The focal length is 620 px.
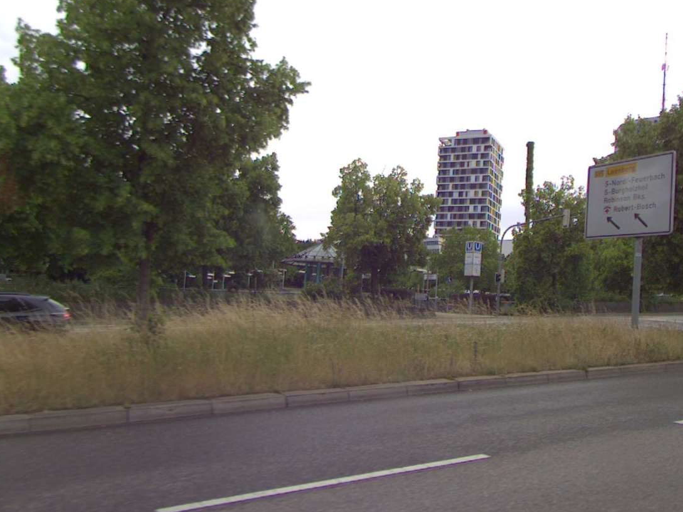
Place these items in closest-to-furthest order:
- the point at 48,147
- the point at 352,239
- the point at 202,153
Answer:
the point at 48,147 → the point at 202,153 → the point at 352,239

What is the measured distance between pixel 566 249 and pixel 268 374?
36213 mm

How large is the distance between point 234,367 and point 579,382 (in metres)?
5.59

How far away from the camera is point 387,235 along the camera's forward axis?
3728cm

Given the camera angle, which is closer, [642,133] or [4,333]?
[4,333]

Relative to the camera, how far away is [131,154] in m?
10.4

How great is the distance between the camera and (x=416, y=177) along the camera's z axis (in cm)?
3707

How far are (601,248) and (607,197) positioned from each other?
36.0 metres

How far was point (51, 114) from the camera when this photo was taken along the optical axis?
27.6 feet

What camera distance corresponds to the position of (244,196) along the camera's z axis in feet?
99.7

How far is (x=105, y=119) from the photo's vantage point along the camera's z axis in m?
10.0

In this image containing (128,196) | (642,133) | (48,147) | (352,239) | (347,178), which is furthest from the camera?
(347,178)

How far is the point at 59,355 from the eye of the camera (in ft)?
27.5

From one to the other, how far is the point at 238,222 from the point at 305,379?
22.5 m

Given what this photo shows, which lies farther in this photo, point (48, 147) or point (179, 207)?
point (179, 207)

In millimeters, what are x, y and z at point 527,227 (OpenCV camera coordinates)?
(13356, -1926, 44101)

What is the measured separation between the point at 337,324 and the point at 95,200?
502cm

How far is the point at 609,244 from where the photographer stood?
47597 mm

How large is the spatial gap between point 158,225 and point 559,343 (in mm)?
7865

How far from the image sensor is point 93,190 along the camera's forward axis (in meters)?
8.67

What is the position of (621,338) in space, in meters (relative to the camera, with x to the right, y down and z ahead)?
(5.97, 1.70, 13.05)

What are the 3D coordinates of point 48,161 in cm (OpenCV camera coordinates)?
(-391, -121, 835)

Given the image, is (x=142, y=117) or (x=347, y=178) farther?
(x=347, y=178)
